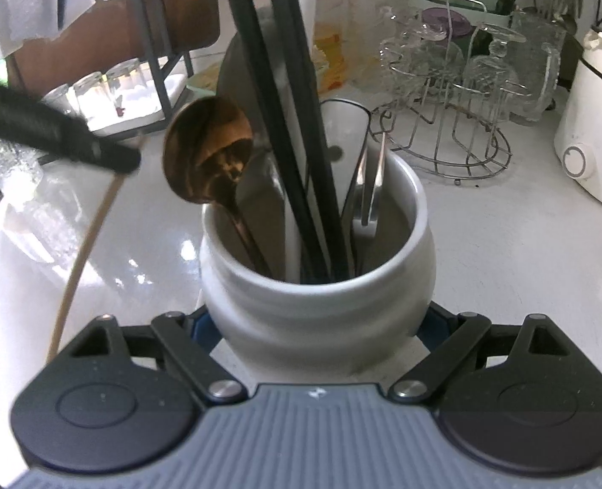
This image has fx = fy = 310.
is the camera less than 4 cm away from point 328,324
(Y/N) N
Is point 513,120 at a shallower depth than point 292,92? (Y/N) N
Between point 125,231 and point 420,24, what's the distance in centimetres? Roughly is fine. The distance of point 125,231 from point 420,24 is about 35 cm.
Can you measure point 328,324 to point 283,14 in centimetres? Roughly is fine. Straight-line distance, point 328,324 to point 283,14: 7 cm.
